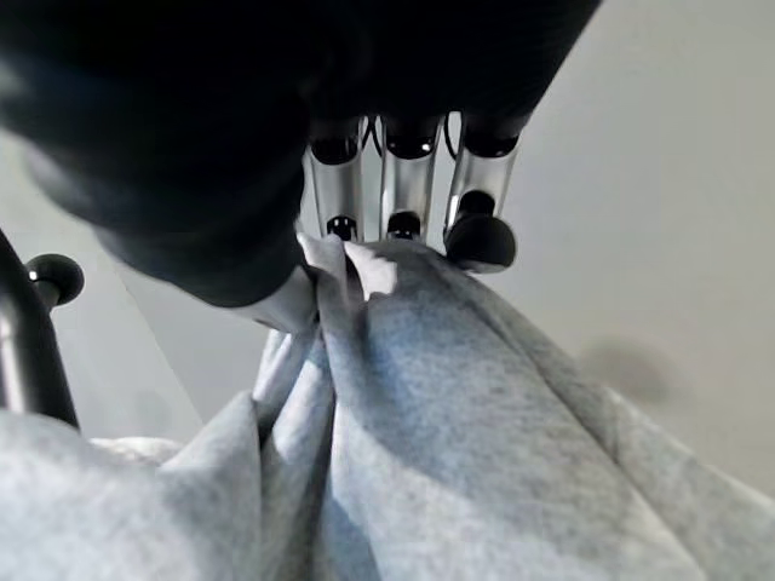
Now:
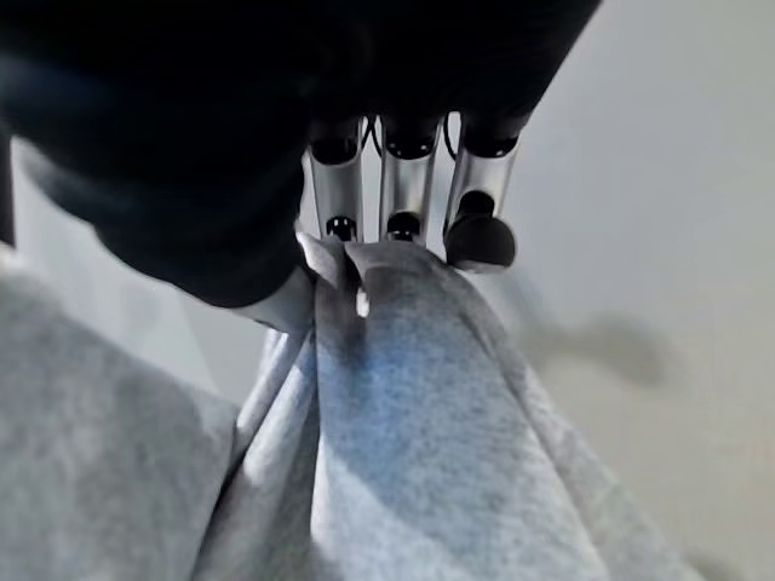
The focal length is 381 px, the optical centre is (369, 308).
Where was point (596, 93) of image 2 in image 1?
[532, 155]
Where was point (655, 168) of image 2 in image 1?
[601, 211]
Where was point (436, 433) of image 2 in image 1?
moved
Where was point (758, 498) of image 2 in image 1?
out of view
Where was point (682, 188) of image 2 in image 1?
[629, 224]
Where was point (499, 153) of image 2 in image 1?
on the gripper
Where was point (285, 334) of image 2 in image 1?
on the gripper
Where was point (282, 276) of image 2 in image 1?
on the gripper
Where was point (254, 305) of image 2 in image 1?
on the gripper
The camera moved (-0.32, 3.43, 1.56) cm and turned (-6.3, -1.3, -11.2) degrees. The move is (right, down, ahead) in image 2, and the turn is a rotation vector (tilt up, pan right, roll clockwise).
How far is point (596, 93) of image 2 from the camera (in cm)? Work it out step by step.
Same point in image 1: (532, 155)
Lens distortion: small
Without the rotation = (532, 155) rotated by (6.3, 1.3, 11.2) degrees = (583, 141)
Parallax in y = 141 - 93 = 48 px
Pixels from centre = 141 - 308 = -167 px
Depth = (focal length * move down - pixels from centre * move ahead) / parallax = (381 * 3.43 - (-167) * 1.56) / 48 = (1306.83 - (-260.52)) / 48 = 1567.35 / 48 = 32.7 cm
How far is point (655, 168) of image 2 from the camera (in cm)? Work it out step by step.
Same point in image 1: (601, 211)
Lens distortion: small
Without the rotation = (601, 211) rotated by (6.3, 1.3, 11.2) degrees = (639, 214)
Parallax in y = 214 - 168 = 46 px
Pixels from centre = 214 - 308 = -94 px
Depth = (focal length * move down - pixels from centre * move ahead) / parallax = (381 * 3.43 - (-94) * 1.56) / 46 = (1306.83 - (-146.64)) / 46 = 1453.47 / 46 = 31.6 cm
